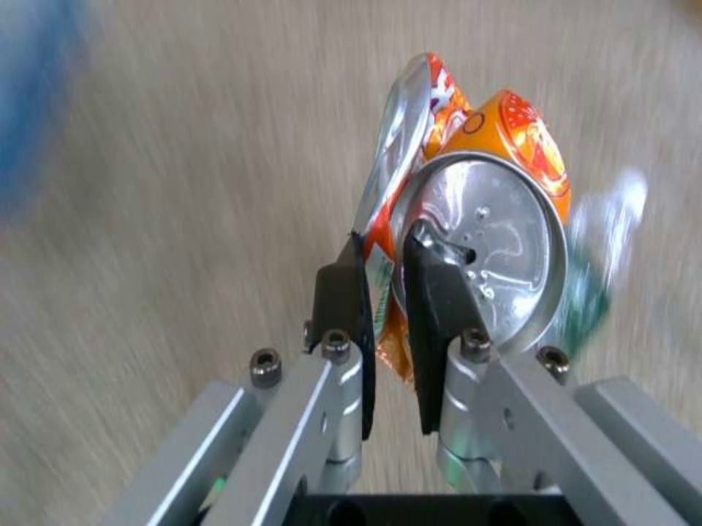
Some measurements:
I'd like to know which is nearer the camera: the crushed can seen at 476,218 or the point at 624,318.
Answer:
crushed can seen at 476,218
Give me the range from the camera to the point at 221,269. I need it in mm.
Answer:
307
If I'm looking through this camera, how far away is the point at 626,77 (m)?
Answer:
0.453
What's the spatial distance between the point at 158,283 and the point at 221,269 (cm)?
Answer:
5.1
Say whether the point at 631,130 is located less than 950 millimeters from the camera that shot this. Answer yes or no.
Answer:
yes
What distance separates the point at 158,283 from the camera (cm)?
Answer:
29.5
